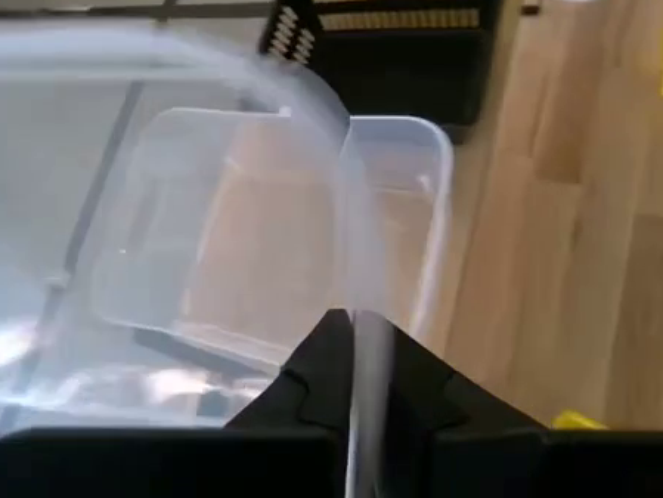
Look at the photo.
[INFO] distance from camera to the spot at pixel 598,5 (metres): 0.47
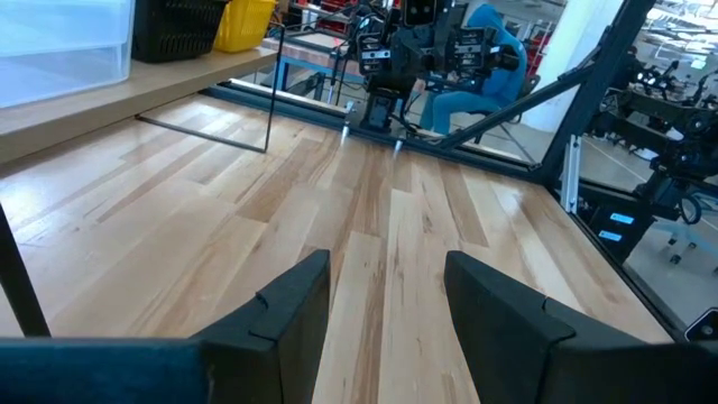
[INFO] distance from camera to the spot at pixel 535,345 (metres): 0.06
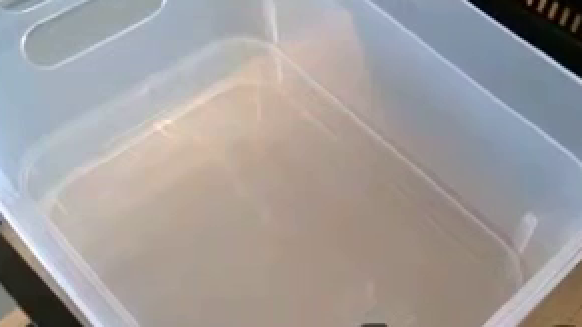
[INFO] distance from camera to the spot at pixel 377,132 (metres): 0.28
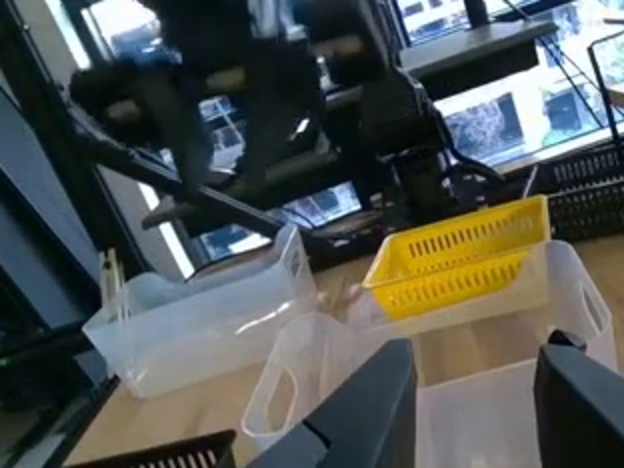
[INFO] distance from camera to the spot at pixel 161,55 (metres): 0.40
